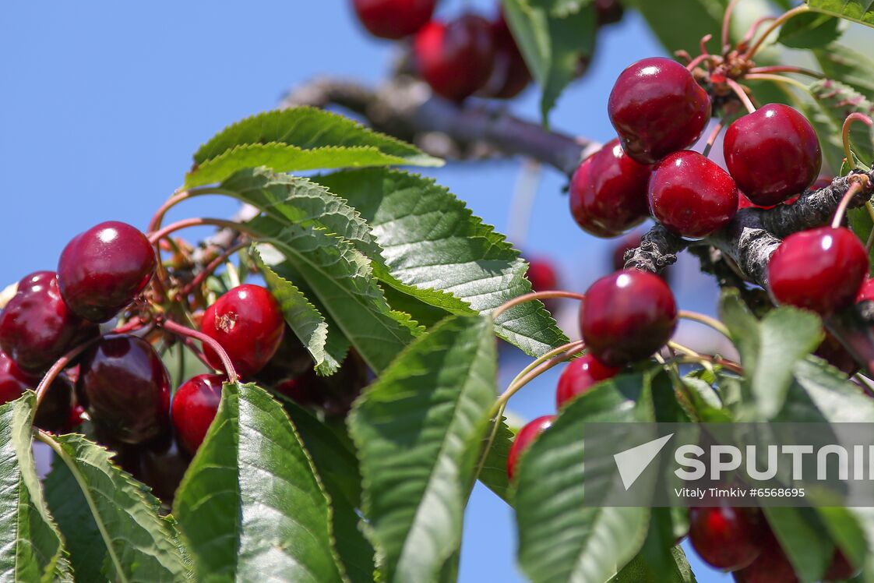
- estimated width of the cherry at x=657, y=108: 2.2 cm.
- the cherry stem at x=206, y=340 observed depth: 31.8 cm.
